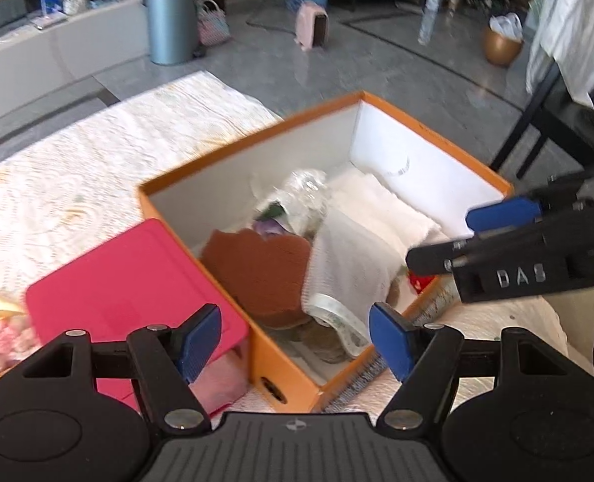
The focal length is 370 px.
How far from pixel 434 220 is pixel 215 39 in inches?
66.84

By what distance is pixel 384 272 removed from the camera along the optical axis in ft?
1.04

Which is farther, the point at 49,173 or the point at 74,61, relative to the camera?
the point at 74,61

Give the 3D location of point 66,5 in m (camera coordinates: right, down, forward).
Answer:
(-1.074, -1.076, 1.218)

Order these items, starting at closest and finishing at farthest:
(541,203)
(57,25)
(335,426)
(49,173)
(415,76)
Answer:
1. (335,426)
2. (541,203)
3. (49,173)
4. (57,25)
5. (415,76)

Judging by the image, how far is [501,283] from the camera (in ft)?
0.45

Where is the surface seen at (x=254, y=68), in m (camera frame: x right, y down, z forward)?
(-0.195, -0.792, 1.582)

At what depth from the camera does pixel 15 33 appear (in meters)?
1.12

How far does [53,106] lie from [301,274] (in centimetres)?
157.0

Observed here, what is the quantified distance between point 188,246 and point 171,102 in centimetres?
33.2

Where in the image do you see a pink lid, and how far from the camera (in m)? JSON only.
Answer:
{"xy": [129, 278], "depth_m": 0.216}

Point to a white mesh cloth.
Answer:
(351, 268)

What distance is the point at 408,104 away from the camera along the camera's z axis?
1.51 metres

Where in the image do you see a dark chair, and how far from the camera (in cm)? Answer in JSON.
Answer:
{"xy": [559, 128], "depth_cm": 73.4}

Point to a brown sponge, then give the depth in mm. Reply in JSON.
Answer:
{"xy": [259, 268], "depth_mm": 297}

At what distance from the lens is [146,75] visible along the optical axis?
1.47 metres

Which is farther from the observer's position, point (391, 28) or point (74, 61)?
point (391, 28)

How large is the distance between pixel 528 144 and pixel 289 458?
1.83 metres

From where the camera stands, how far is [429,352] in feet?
0.28

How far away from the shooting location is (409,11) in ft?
8.90

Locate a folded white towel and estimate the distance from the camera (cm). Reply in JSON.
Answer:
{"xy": [386, 208], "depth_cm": 44.0}

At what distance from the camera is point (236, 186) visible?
362 millimetres
